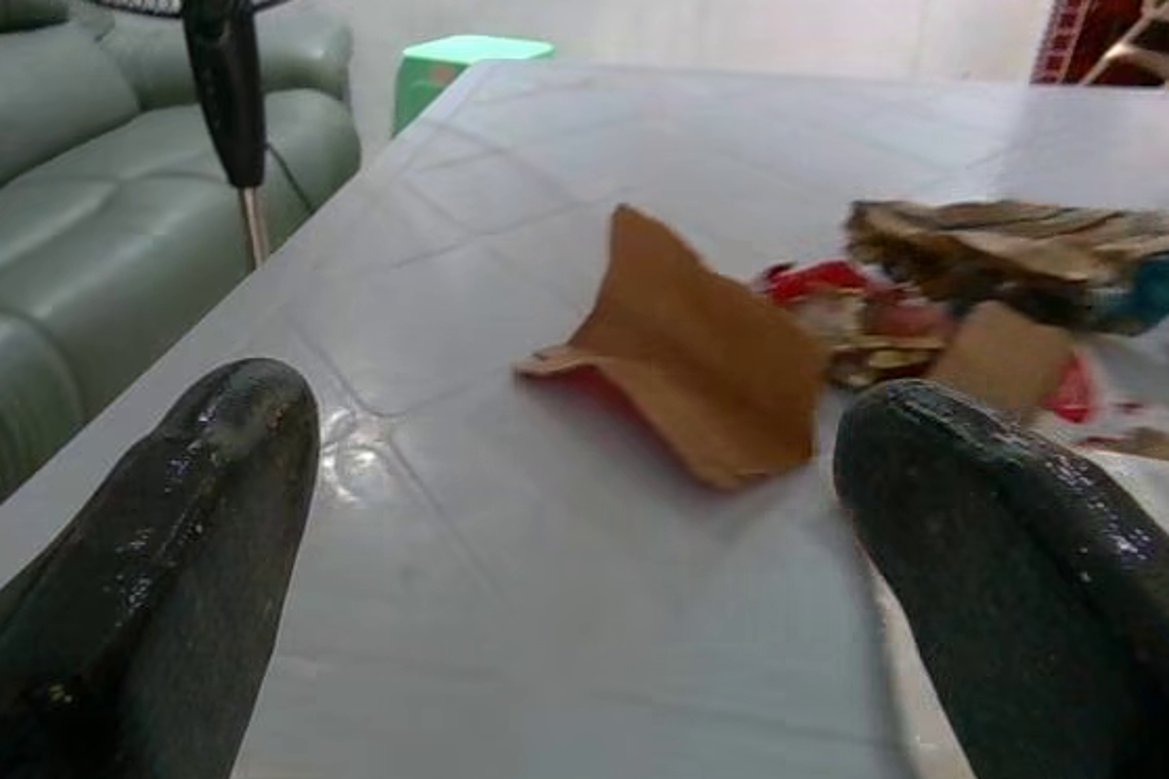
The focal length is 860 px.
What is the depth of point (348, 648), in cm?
21.3
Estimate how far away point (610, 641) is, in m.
0.217
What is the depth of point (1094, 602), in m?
0.063
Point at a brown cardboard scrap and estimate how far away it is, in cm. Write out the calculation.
Position in the image: (719, 371)
Edges: (654, 426), (743, 287)
Size in the image = √((743 - 654)² + (426 - 287)²) = 165 px
Physical size ≈ 5.5 cm
Depth = focal length · physical size / size in the image = 860 · 5.5 / 165 = 28.7 cm
